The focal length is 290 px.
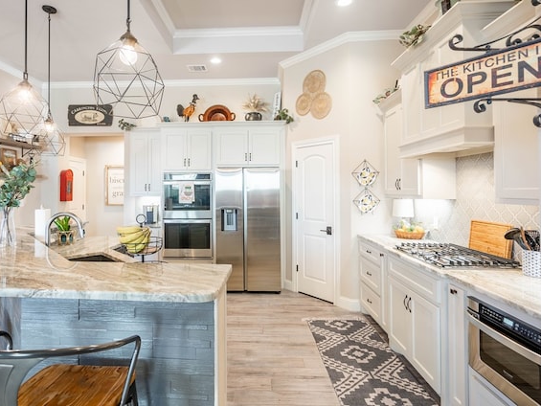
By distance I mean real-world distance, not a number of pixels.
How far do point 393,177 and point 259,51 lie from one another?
7.74 ft

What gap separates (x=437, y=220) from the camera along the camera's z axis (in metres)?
3.00

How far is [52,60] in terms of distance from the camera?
3939 mm

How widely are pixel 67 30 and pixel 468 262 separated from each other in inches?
178

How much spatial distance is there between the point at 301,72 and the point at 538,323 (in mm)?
3693

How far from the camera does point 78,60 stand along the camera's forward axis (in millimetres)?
3964

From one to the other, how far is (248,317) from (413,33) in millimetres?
3168

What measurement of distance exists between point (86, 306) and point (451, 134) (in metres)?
2.45

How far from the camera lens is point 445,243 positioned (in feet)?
8.99

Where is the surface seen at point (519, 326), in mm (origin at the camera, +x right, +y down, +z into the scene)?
(1083, 536, 1307)

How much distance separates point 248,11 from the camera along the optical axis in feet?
11.1

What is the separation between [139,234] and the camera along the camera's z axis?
2.00 metres

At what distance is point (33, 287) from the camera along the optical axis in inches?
41.7

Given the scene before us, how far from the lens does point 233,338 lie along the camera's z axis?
9.17 feet

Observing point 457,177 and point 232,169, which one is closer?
point 457,177

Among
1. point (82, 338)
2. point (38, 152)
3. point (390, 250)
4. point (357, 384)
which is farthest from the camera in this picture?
point (38, 152)

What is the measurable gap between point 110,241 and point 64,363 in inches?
55.7

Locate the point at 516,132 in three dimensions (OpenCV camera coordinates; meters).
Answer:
(1.37, -0.39, 1.67)

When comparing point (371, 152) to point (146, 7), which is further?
point (371, 152)

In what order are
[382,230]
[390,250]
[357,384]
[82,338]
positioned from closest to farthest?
[82,338] → [357,384] → [390,250] → [382,230]

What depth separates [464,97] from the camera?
1.09m

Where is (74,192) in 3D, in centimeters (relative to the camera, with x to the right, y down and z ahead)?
(-381, -20, 542)

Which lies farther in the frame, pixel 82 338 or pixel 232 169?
pixel 232 169
